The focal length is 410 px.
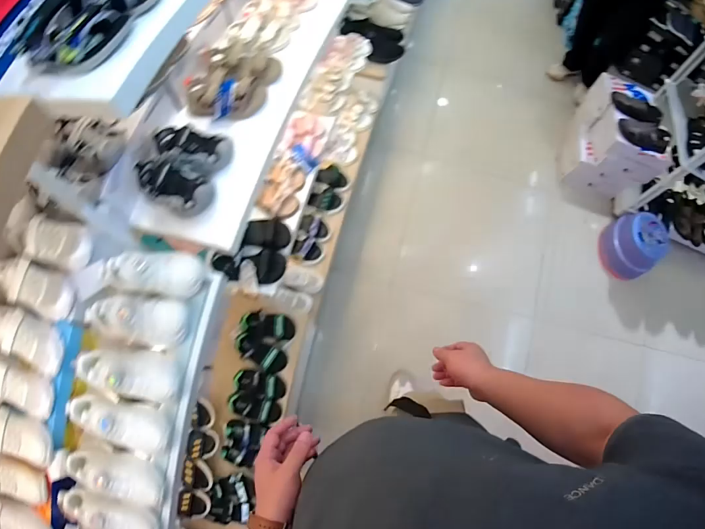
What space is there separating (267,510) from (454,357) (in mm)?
380

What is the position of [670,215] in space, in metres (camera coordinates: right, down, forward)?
(1.542, -0.271, 1.524)

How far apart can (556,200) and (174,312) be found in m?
1.676

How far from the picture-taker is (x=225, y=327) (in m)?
1.202

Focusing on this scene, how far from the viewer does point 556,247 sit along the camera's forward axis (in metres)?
1.654

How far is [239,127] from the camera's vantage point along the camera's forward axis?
77.1cm

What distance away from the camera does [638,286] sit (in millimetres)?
1466

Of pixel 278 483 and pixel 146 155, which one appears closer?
pixel 278 483

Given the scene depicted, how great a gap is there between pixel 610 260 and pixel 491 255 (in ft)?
1.800

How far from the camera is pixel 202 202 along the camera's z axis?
69.0 cm

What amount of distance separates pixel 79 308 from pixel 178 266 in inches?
7.59

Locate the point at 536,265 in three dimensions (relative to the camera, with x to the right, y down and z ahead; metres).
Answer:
(0.810, -0.001, 1.664)

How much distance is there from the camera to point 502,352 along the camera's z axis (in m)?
1.612

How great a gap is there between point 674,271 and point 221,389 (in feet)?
6.507

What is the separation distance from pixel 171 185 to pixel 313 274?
75.6 centimetres

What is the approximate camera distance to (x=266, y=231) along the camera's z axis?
1069 millimetres

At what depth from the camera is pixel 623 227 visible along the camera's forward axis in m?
1.451

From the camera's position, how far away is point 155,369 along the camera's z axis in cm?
60.7

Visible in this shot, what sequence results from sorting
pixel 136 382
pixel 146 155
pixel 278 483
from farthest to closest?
pixel 146 155, pixel 136 382, pixel 278 483

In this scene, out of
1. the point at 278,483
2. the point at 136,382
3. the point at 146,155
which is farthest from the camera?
the point at 146,155

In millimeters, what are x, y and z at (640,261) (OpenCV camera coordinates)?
(1226, -32, 1414)

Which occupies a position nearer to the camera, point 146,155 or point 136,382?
point 136,382
